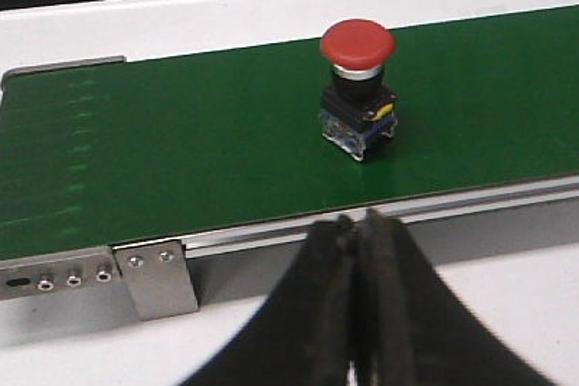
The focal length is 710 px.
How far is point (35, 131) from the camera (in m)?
0.430
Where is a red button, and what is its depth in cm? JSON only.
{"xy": [356, 45], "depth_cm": 37.8}
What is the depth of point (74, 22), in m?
0.620
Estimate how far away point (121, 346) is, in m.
0.406
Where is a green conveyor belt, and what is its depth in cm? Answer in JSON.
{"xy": [115, 153], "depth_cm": 41.7}
